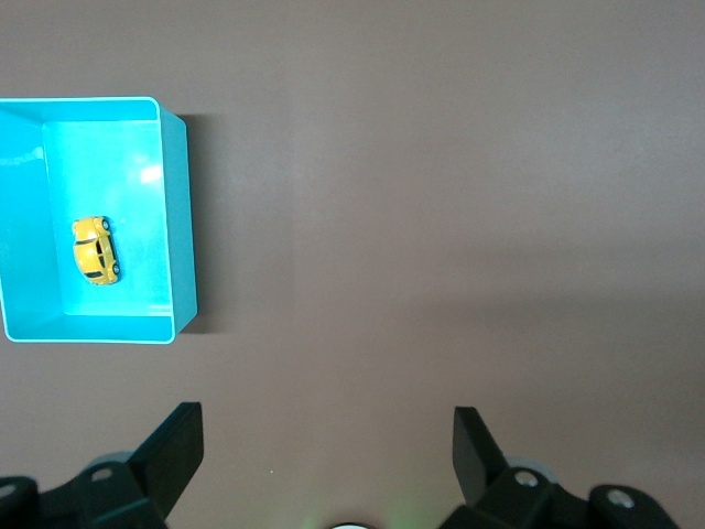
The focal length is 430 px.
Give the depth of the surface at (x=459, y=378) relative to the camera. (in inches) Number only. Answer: 26.7
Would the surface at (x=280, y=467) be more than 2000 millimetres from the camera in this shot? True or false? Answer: false
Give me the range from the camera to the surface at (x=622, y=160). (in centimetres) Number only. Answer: 61.5
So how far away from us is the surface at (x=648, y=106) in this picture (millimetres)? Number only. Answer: 601
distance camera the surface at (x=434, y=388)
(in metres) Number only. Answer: 0.682
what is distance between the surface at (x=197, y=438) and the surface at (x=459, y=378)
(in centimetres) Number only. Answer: 58.4
